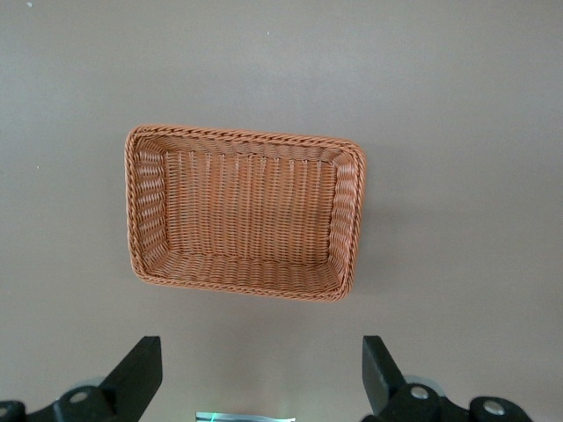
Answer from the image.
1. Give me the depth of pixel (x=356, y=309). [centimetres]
58.7 cm
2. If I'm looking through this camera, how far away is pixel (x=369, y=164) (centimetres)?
52.7 cm
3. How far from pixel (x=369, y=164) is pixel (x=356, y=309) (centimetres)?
24.7 cm
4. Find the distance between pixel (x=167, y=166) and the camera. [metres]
0.541 m
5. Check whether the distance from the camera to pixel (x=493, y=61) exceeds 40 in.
no
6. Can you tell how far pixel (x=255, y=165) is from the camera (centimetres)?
53.3 cm
